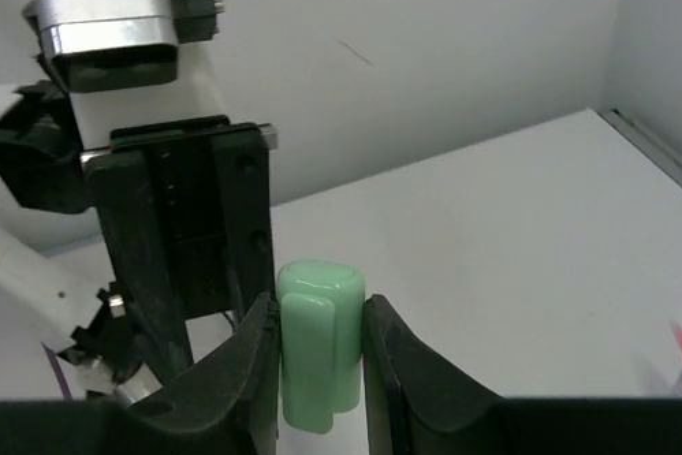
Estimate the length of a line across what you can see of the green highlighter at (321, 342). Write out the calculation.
Physical size ≈ 4.6 cm
Endpoints: (321, 261), (321, 433)
Size in pixels = 433 - 261 = 172 px
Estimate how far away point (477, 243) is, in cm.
71.3
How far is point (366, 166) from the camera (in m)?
0.952
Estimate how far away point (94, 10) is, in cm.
17.2
